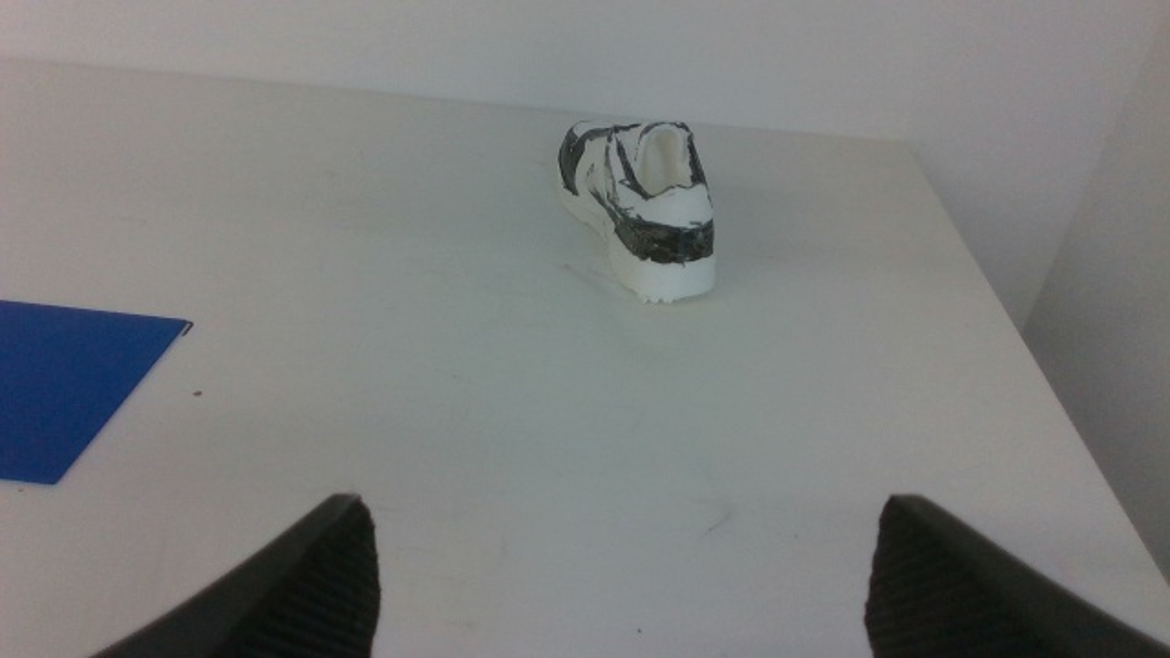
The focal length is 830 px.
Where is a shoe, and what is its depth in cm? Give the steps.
Pixel: (635, 194)
Opposite edges: (637, 125), (637, 293)
Size in pixels = 293 - 125 = 168 px
Real size: about 8.4 cm
Distance from the camera = focal length * real size / size in pixels = 830 * 8.4 / 168 = 41.5 cm
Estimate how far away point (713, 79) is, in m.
0.600
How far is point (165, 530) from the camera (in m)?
0.286
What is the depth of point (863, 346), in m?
0.405
